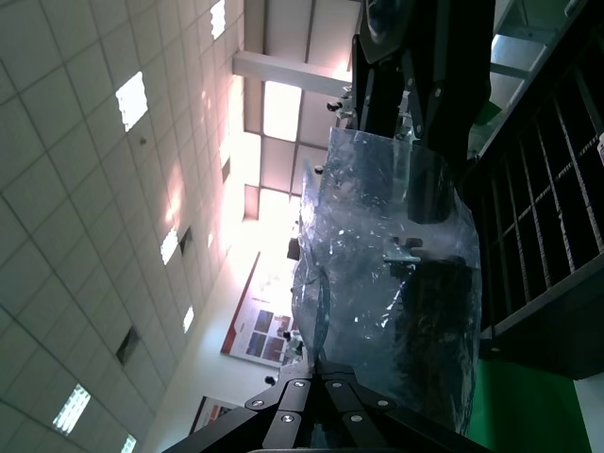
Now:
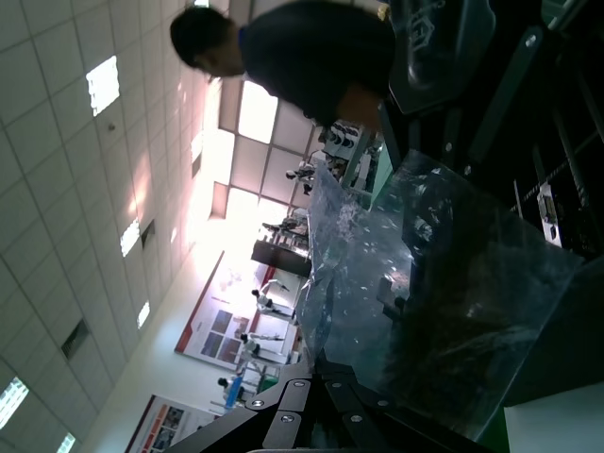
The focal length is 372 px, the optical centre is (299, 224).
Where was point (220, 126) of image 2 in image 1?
[245, 129]
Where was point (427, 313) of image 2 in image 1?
moved
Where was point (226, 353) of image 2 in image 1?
[270, 352]
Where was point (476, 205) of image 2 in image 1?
moved
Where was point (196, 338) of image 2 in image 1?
[240, 339]
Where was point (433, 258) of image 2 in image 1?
moved
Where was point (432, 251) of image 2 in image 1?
moved
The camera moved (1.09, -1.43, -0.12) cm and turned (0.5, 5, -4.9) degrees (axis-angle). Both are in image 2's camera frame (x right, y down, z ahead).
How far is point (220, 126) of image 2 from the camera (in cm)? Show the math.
Match in image 1: (245, 129)
Lens distortion: small
With the camera's turn undone = (245, 129) rotated by (-0.5, -5, 4.9) degrees = (220, 125)
Disparity in y = 125 − 126 = -1 px, too small to triangulate
Depth ≈ 697.4 cm
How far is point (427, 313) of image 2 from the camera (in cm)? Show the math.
Match in image 1: it moved, so can't triangulate
Depth ≈ 16.7 cm
